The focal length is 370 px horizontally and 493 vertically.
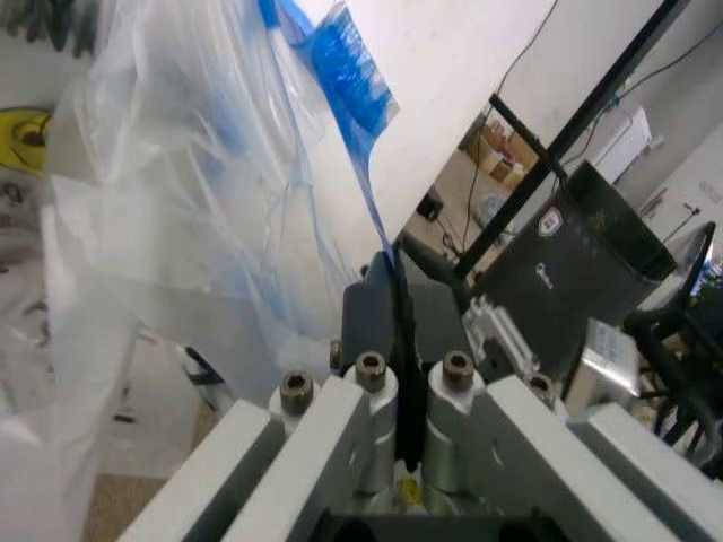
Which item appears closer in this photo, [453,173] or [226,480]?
[226,480]

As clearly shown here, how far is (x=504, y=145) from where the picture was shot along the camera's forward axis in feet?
11.05

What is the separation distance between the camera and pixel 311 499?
0.06 metres

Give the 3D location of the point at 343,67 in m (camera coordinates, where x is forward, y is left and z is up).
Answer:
(0.147, 0.007, 0.062)

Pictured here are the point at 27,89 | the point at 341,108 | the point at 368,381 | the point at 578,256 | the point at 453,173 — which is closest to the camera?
the point at 368,381

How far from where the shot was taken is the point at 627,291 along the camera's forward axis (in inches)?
23.93

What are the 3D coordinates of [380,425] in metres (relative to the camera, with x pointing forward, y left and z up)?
(0.083, -0.004, -0.026)

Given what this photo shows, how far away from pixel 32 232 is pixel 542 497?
1.446ft

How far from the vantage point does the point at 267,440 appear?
0.07m

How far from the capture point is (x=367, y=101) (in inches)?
5.94

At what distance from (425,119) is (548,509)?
532 mm

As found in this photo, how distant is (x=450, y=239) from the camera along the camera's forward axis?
1923 mm

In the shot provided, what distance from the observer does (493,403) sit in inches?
2.79

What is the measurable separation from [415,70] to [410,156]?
121mm

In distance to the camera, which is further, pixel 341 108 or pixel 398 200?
pixel 398 200

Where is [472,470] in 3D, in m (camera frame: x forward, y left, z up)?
(0.081, -0.025, -0.033)

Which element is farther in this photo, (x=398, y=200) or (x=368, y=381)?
(x=398, y=200)

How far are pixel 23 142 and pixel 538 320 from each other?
709 mm

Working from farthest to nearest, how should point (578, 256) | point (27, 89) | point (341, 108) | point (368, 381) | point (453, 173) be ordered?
point (453, 173) > point (578, 256) > point (27, 89) > point (341, 108) > point (368, 381)

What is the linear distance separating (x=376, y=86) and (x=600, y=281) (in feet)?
2.01

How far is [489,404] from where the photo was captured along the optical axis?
7.2cm

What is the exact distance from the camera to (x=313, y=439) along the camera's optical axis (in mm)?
66

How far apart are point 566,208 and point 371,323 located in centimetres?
65.6
